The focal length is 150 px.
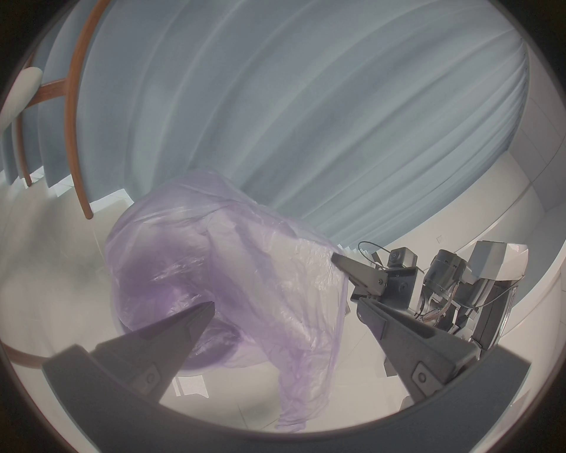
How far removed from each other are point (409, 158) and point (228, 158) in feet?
2.40

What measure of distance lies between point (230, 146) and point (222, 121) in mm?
65

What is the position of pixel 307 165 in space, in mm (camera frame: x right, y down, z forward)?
(74, -188, 443)

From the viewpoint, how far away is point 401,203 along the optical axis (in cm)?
85.4

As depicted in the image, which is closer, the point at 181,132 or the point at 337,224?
the point at 181,132

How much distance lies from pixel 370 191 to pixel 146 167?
857 millimetres

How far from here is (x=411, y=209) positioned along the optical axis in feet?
3.26

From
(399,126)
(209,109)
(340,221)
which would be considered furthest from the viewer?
(340,221)

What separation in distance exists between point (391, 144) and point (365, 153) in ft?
0.35

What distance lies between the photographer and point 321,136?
0.38 metres

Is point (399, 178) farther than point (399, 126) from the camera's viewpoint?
Yes

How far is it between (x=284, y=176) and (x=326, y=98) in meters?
0.26

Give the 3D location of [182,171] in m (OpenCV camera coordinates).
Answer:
(-0.285, -0.155, 0.367)

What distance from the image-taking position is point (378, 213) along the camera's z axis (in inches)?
34.76

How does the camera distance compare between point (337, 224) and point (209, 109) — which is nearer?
point (209, 109)

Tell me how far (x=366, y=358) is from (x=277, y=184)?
118.9 cm

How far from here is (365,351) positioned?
2.533ft

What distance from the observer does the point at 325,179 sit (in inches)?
22.21

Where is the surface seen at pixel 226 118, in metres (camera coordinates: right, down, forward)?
(-0.124, -0.234, 0.276)

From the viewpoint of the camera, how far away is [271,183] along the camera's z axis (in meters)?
0.51

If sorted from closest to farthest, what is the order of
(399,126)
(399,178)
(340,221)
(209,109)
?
1. (209,109)
2. (399,126)
3. (399,178)
4. (340,221)

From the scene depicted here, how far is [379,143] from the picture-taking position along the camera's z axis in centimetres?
44.6

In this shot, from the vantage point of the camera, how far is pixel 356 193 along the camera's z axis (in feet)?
2.17
